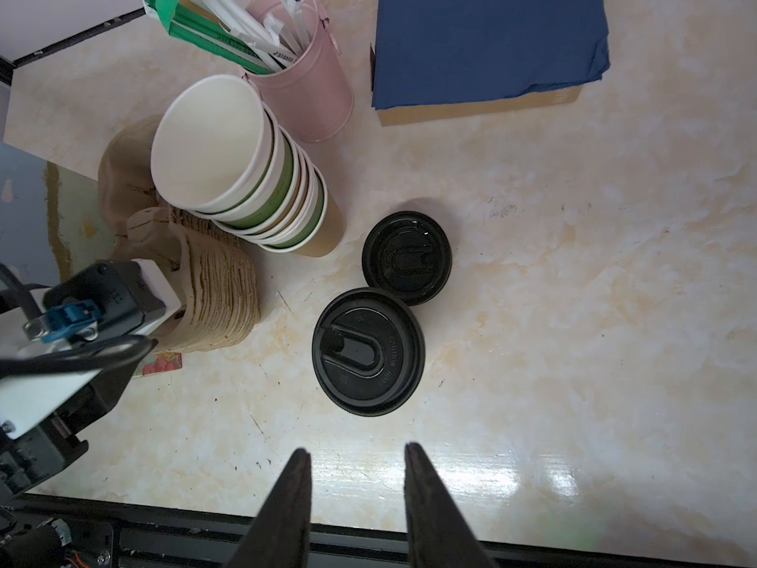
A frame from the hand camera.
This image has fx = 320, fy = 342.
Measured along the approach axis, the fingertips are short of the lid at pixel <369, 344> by 5.1 in.
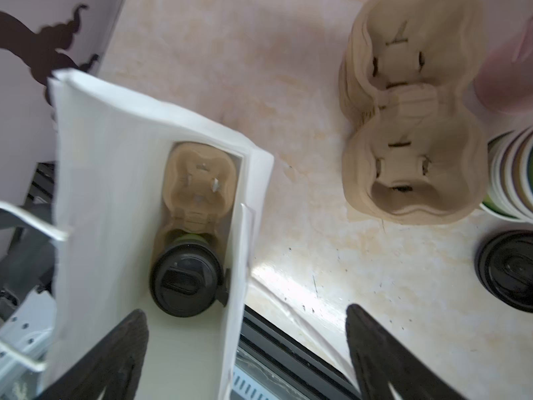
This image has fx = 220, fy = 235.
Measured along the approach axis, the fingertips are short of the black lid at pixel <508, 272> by 5.9 in.
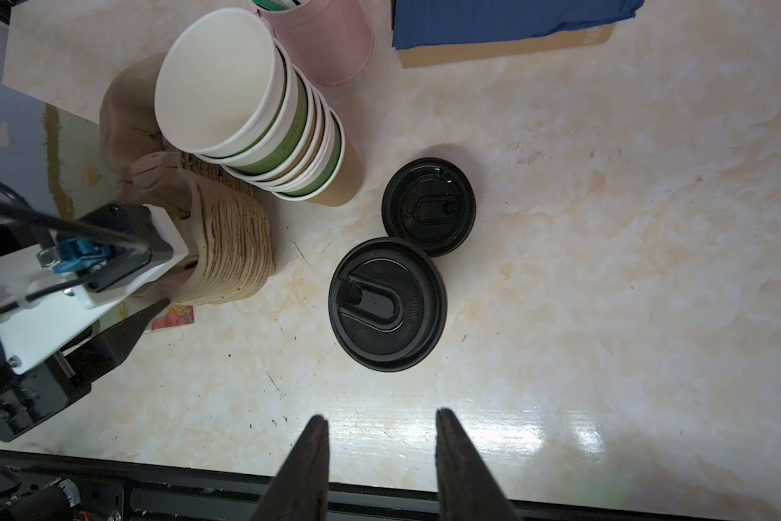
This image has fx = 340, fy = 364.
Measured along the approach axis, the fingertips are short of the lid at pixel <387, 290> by 5.1 in.
